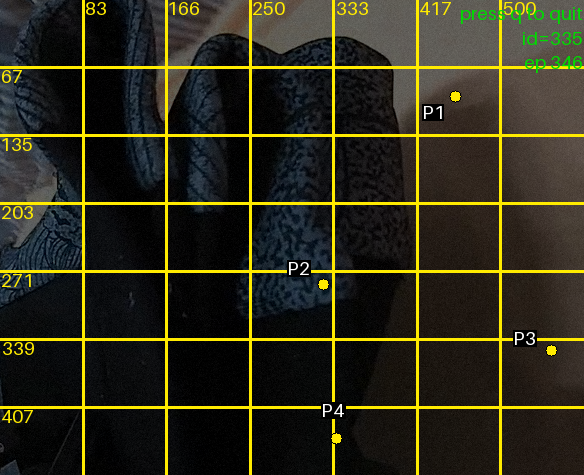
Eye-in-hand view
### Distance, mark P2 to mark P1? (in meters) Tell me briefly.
The distance separating mark P2 and mark P1 is roughly 0.148 meters.

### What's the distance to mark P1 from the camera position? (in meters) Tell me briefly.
Mark P1 appears at a camera distance of 0.200 meters.

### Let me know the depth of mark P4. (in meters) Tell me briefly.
The depth of mark P4 is 0.083 meters.

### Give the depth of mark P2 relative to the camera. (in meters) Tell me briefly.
The range from the camera to mark P2 is 0.085 meters.

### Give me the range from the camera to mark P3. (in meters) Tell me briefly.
Measured from the camera, mark P3 is 0.171 meters away.

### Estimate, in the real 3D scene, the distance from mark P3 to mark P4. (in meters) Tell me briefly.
Measured in 3D, the distance from mark P3 to mark P4 is 0.127 meters.

